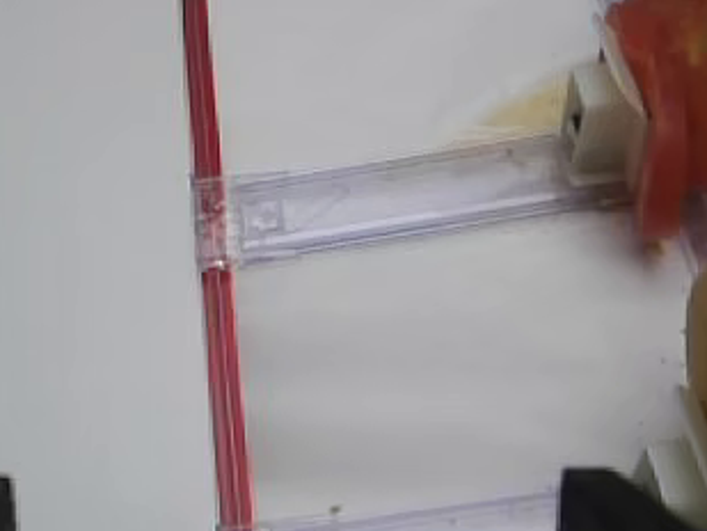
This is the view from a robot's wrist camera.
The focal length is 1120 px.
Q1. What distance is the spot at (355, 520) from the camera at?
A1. The depth is 34.1 centimetres.

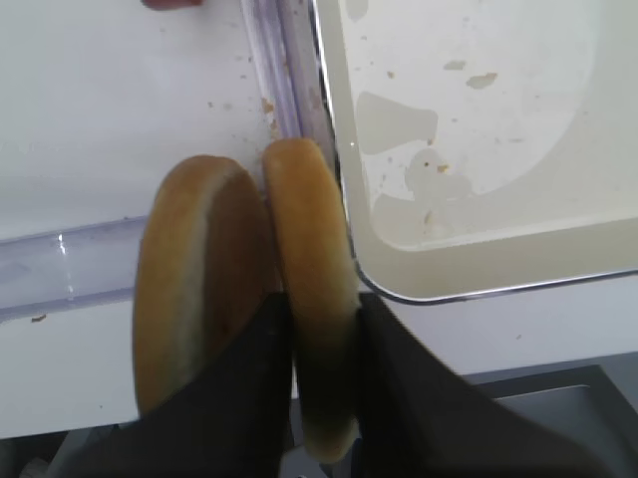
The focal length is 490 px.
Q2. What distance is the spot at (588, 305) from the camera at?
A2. The depth is 21.9 centimetres.

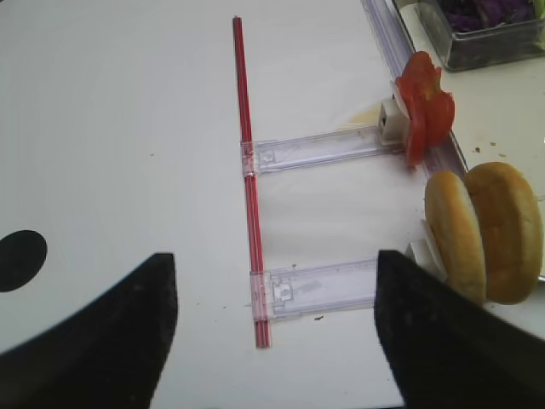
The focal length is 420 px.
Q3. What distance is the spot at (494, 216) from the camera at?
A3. The depth is 26.8 centimetres.

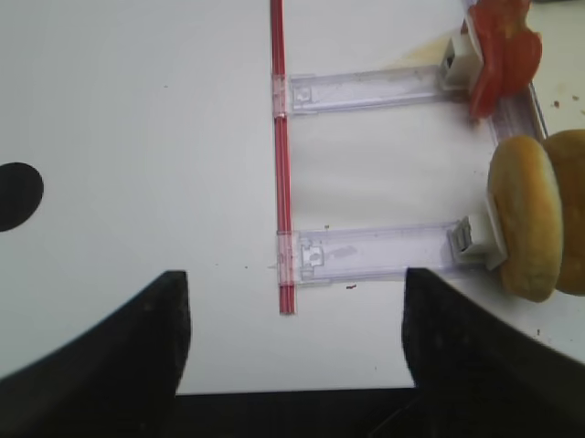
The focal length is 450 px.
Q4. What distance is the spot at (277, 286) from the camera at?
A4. The depth is 31.2 centimetres.

